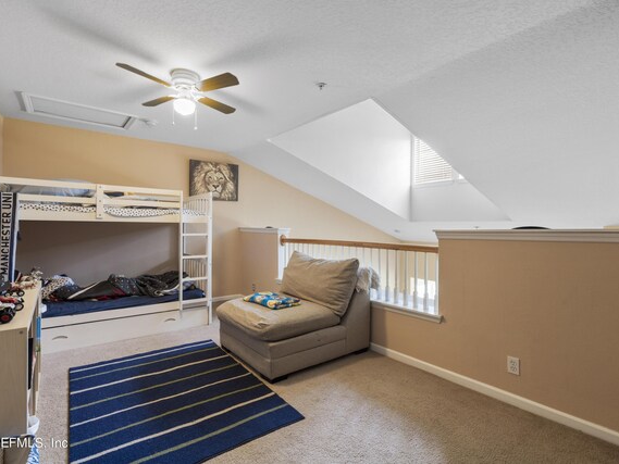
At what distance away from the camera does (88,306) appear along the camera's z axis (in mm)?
3071

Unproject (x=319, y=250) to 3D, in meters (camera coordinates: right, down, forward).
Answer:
(0.11, 0.22, 3.87)

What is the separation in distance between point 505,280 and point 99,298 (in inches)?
146

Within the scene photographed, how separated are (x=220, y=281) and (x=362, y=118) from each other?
3.22 meters

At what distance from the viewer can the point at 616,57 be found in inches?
81.4

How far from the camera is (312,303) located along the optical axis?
2.90m

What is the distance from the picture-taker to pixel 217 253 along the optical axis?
15.6 ft

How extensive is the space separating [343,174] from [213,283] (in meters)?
2.51

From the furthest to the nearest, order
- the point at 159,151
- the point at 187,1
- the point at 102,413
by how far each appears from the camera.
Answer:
1. the point at 159,151
2. the point at 102,413
3. the point at 187,1

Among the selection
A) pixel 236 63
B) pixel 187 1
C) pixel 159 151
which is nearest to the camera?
pixel 187 1

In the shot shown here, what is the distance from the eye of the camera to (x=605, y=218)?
373 cm

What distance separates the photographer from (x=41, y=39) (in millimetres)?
1965

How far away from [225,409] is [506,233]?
221 centimetres

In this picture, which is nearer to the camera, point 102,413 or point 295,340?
point 102,413

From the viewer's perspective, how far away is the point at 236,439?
1757 mm

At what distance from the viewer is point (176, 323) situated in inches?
141

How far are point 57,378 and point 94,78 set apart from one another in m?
2.39

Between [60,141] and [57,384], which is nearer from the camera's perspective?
[57,384]

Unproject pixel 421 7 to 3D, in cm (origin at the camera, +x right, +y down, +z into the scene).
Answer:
(59, -120, 173)

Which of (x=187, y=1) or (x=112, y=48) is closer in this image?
(x=187, y=1)

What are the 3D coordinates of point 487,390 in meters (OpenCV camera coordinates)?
(1.24, 1.11, 2.28)

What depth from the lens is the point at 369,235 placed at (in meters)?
6.35

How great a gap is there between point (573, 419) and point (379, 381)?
115 cm
